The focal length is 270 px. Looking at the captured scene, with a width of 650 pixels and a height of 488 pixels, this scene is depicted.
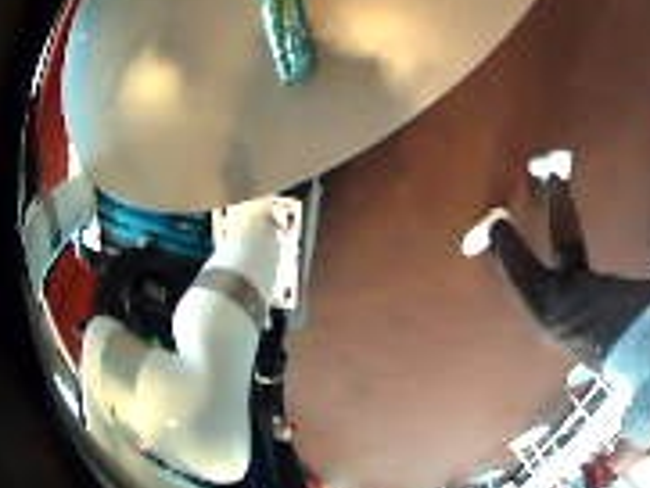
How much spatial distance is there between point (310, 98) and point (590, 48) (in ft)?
4.598

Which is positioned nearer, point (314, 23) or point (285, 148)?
point (314, 23)

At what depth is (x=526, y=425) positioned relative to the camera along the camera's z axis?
216.8cm

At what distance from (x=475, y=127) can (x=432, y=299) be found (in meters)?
0.877

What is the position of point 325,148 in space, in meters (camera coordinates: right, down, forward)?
(-0.005, -0.100, 0.303)

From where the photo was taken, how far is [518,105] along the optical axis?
2.736 ft

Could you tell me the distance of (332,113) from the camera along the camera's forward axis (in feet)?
0.931

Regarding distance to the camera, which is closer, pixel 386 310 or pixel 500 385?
pixel 386 310

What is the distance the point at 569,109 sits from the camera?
0.778 metres

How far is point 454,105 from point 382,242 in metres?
0.649

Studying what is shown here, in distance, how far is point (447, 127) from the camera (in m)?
0.935

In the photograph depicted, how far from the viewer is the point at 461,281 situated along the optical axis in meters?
1.260

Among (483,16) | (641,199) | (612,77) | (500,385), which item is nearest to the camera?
(483,16)

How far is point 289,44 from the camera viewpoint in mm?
239

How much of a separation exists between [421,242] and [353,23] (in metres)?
1.052

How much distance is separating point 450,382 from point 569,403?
2.051m

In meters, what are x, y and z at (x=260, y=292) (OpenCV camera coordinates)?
(-0.078, 0.055, 0.349)

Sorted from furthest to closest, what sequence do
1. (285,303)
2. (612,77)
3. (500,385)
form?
1. (500,385)
2. (612,77)
3. (285,303)

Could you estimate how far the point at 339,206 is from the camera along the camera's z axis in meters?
1.140

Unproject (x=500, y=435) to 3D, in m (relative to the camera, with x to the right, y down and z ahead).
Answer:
(1.520, 2.212, 2.239)

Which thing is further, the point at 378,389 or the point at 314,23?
the point at 378,389

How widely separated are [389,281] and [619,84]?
5.333 ft

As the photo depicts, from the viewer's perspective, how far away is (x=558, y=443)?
2.190m
